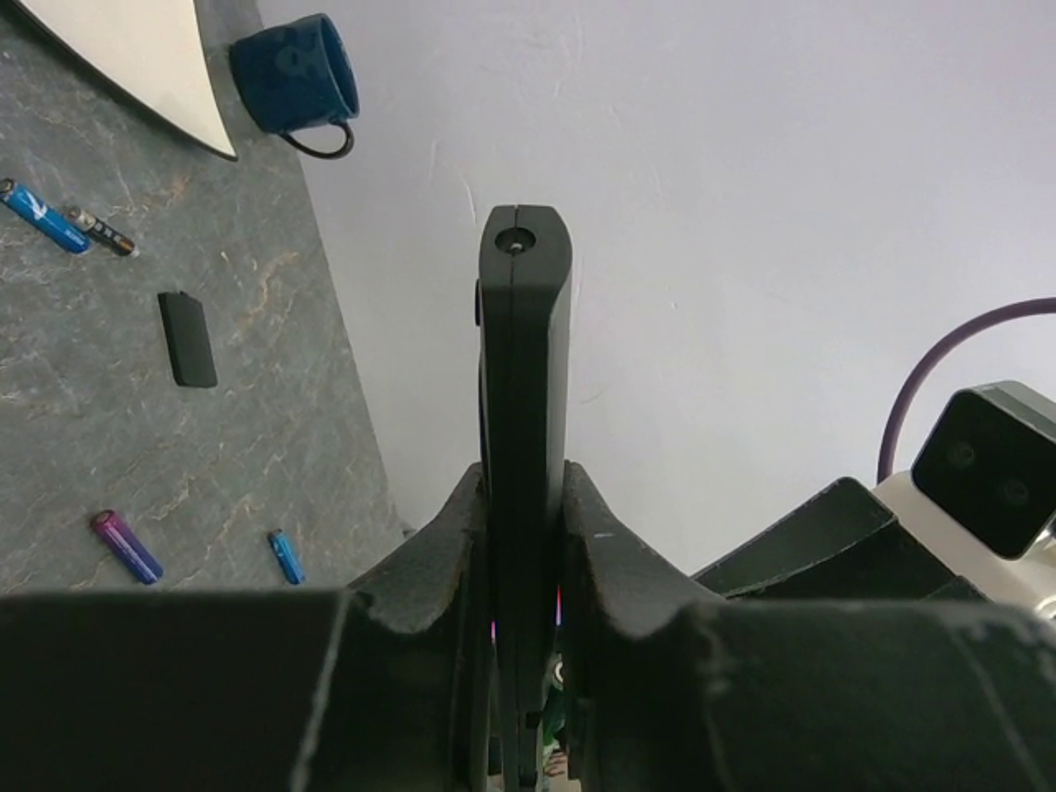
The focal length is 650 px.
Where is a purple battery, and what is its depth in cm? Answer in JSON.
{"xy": [108, 523], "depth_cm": 29.0}
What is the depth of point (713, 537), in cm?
80.9
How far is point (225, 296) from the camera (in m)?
0.461
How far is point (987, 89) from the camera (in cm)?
71.1
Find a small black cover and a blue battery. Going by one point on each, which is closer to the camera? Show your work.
Small black cover: pixel (182, 312), depth ≈ 39.5 cm
Blue battery: pixel (17, 197), depth ≈ 28.2 cm
Compare the depths: 28.2 < 39.5
Closer to the camera: blue battery
